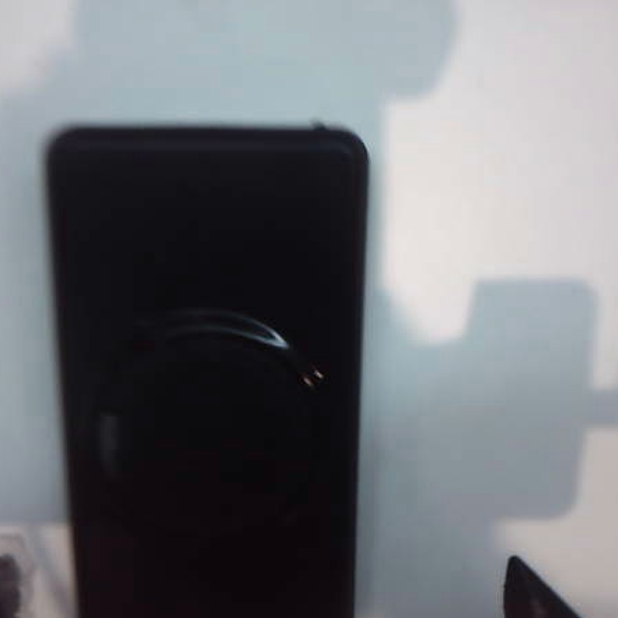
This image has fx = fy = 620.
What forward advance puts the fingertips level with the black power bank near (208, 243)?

Roughly 61 mm.

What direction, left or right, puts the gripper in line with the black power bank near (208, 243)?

Left.

